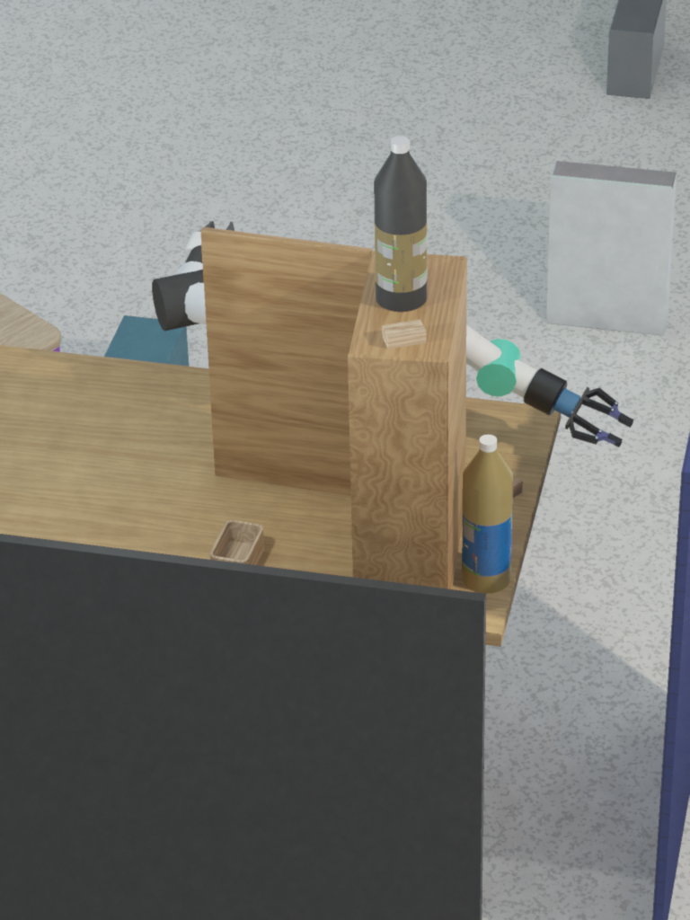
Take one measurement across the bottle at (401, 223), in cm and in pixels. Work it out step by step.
Real span ~ 8.5 cm
Opposite edges: (375, 223), (426, 223)
Span in pixels = 426 - 375 = 51 px
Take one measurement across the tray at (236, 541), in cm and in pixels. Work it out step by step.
Real span ~ 8.6 cm
Opposite edges: (216, 539), (263, 544)
Span in pixels = sqrt((263 - 216)**2 + (544 - 539)**2) = 47 px
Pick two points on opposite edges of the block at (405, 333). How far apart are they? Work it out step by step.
Real span ~ 7.3 cm
Opposite edges: (383, 337), (425, 330)
Span in pixels = sqrt((425 - 383)**2 + (337 - 330)**2) = 43 px
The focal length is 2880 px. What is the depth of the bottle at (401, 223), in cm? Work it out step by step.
Distance = focal length * real span / span in pixels = 2880 * 8.5 / 51 = 480.0 cm
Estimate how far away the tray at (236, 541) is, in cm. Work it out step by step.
Distance = focal length * real span / span in pixels = 2880 * 8.6 / 47 = 527.0 cm
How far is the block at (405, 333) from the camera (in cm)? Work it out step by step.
Distance = focal length * real span / span in pixels = 2880 * 7.3 / 43 = 488.9 cm
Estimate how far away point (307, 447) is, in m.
5.337
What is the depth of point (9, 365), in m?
5.739
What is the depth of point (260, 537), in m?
5.225
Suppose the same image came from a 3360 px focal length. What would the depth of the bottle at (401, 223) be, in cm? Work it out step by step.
Distance = focal length * real span / span in pixels = 3360 * 8.5 / 51 = 560.0 cm
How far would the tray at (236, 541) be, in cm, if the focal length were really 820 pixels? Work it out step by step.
Distance = focal length * real span / span in pixels = 820 * 8.6 / 47 = 150.0 cm
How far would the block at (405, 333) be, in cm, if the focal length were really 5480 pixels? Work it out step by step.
Distance = focal length * real span / span in pixels = 5480 * 7.3 / 43 = 930.3 cm
